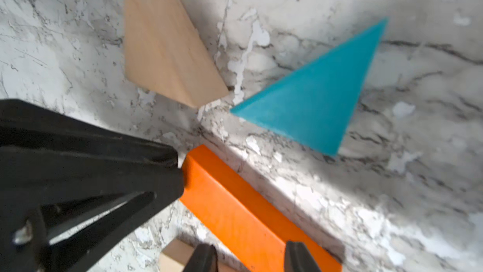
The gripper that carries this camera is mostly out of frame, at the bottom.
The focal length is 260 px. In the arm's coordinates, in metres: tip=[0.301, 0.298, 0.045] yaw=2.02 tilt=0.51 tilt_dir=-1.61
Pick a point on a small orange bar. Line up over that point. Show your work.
Small orange bar: at (237, 214)
Going straight down, the gripper lands at: (274, 213)
Error right in the image ~ -0.017 m
Error up in the image ~ -0.002 m
Image right, in the arm's axes = (cos(yaw), sin(yaw)) = (cos(2.02), sin(2.02)) = (-0.434, 0.901)
Image up, in the arm's axes = (-sin(yaw), cos(yaw)) = (-0.901, -0.434)
Move = error right * image right + error up * image up = -0.017 * (-0.434, 0.901) + (-0.002) * (-0.901, -0.434) = (0.009, -0.014) m
New position = tip + move = (0.301, 0.298) + (0.009, -0.014) = (0.310, 0.284) m
Distance to move = sqrt(0.009**2 + (-0.014)**2) = 0.017 m
Already lined up (within 0.02 m)? 0.017 < 0.02, so yes
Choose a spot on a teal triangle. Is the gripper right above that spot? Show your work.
Teal triangle: at (304, 106)
Going straight down, the gripper lands at: (274, 213)
Error right in the image ~ 0.017 m
Error up in the image ~ 0.054 m
Image right, in the arm's axes = (cos(yaw), sin(yaw)) = (cos(2.02), sin(2.02)) = (-0.434, 0.901)
Image up, in the arm's axes = (-sin(yaw), cos(yaw)) = (-0.901, -0.434)
Move = error right * image right + error up * image up = 0.017 * (-0.434, 0.901) + 0.054 * (-0.901, -0.434) = (-0.056, -0.008) m
New position = tip + move = (0.301, 0.298) + (-0.056, -0.008) = (0.245, 0.290) m
Distance to move = sqrt((-0.056)**2 + (-0.008)**2) = 0.057 m
Lined up (within 0.02 m)? 0.057 >= 0.02, so no
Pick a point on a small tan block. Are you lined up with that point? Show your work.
Small tan block: at (167, 58)
Going straight down, the gripper lands at: (274, 213)
Error right in the image ~ -0.040 m
Error up in the image ~ 0.067 m
Image right, in the arm's axes = (cos(yaw), sin(yaw)) = (cos(2.02), sin(2.02)) = (-0.434, 0.901)
Image up, in the arm's axes = (-sin(yaw), cos(yaw)) = (-0.901, -0.434)
Move = error right * image right + error up * image up = -0.040 * (-0.434, 0.901) + 0.067 * (-0.901, -0.434) = (-0.043, -0.065) m
New position = tip + move = (0.301, 0.298) + (-0.043, -0.065) = (0.258, 0.233) m
Distance to move = sqrt((-0.043)**2 + (-0.065)**2) = 0.078 m
Lined up (within 0.02 m)? 0.078 >= 0.02, so no
